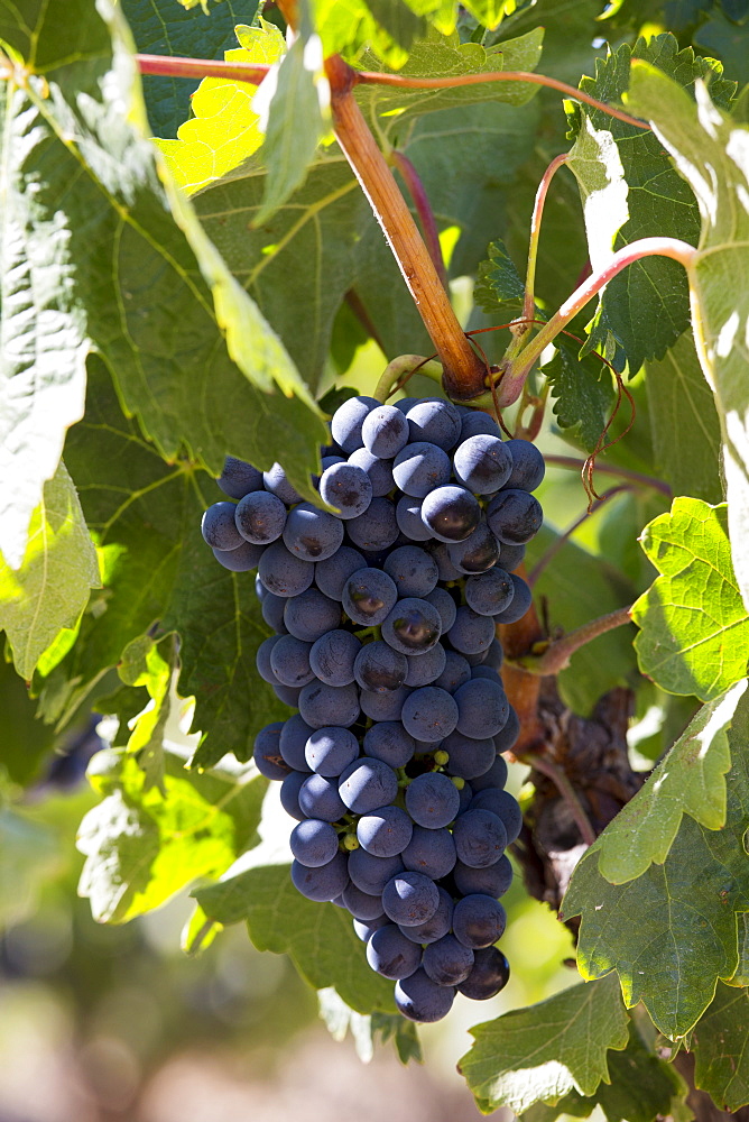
The range from the camera to the bunch of grapes at (396, 680) is 40.1 cm.
In this image, the depth of the green grape leaf at (160, 579) is roughly 49.3 cm.
The estimated depth of the spot at pixel (35, 391) from the camera is 36.5 cm.
distance from the green grape leaf at (160, 579) to the bunch of grapes at (396, 680) is roughly 12.1 cm
The distance from the camera to the spot at pixel (156, 809) is 53.5 cm.
